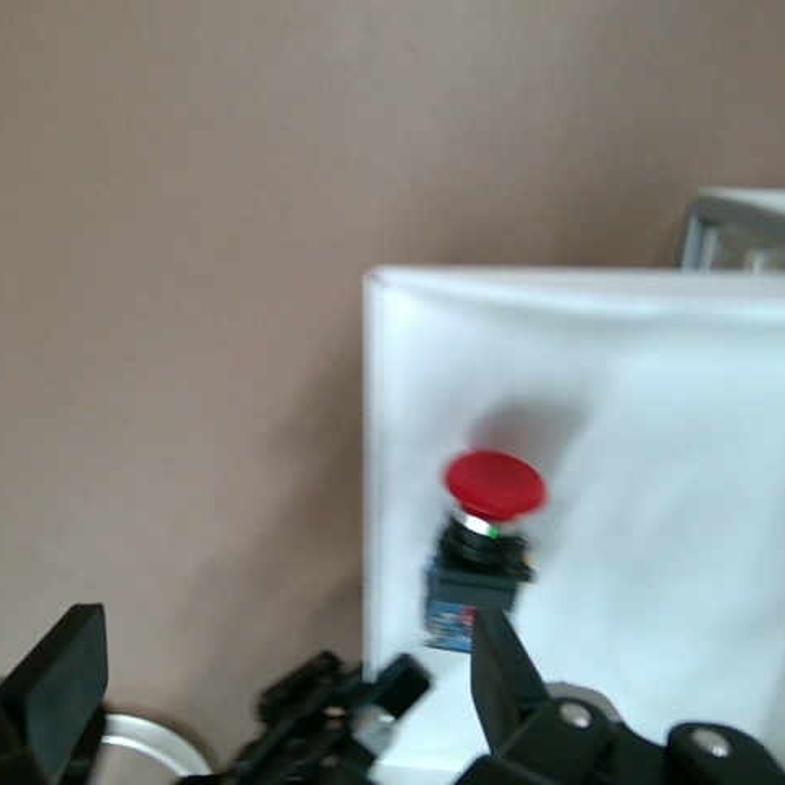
1. Would you say the red-capped button is wider than 7 cm? (Y/N)
N
2. what is distance of the red-capped button to the camera
(in cm) Digits only.
23.7
